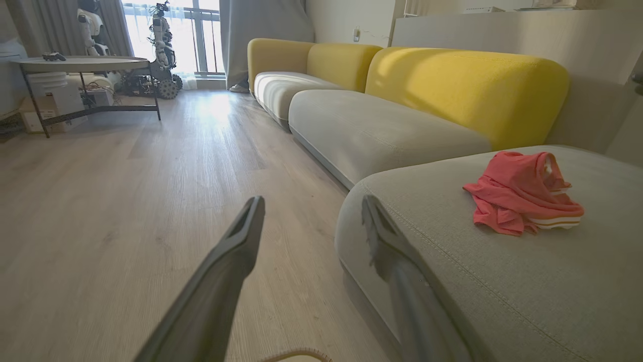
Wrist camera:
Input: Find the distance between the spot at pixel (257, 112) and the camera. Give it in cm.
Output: roughly 242.3 cm
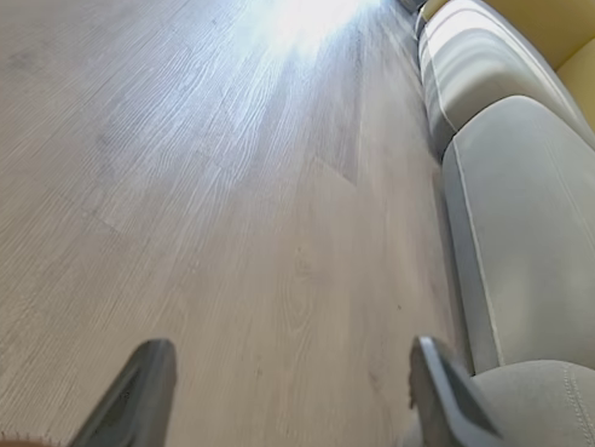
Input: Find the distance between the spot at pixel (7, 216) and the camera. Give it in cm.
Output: roughly 70.7 cm
